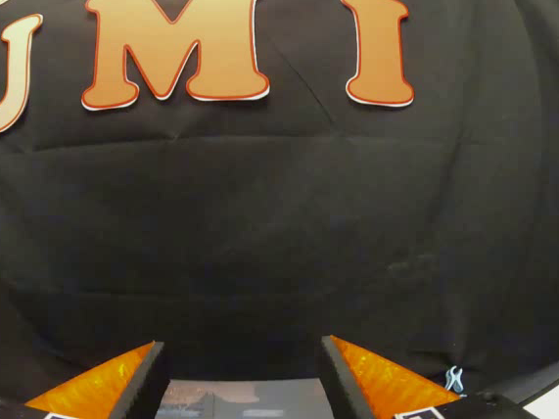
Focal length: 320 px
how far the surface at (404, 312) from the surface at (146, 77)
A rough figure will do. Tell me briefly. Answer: About 913 millimeters apart.
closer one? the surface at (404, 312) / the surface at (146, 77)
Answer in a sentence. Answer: The closer one is the surface at (146, 77).
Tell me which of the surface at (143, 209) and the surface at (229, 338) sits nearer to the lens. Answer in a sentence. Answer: The surface at (143, 209) is nearer the lens.
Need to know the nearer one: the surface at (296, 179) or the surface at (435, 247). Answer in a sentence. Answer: The surface at (296, 179) is the nearer one.
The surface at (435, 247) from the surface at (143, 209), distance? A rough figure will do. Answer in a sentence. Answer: That's roughly 704 millimeters.
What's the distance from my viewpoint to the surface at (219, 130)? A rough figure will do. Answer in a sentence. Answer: The depth is 579 millimeters.
